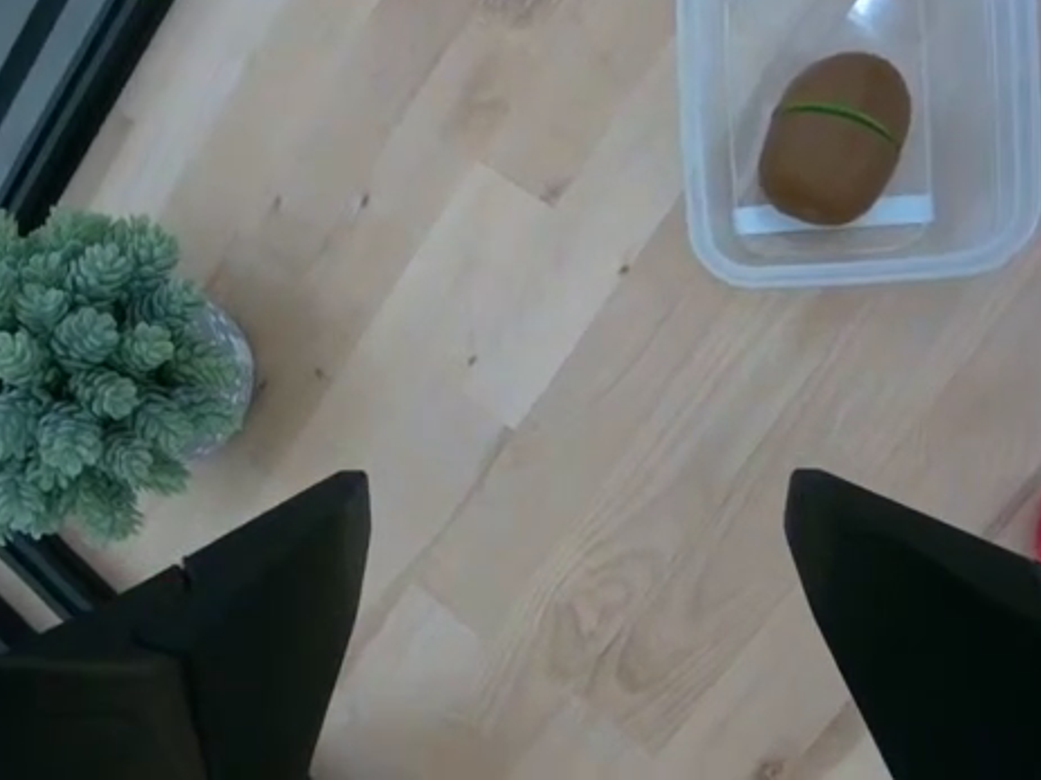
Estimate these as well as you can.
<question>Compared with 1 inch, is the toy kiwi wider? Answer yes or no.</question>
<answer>Yes</answer>
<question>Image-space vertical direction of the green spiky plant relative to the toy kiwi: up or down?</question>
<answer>Down</answer>
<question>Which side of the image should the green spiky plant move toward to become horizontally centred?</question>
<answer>Right</answer>
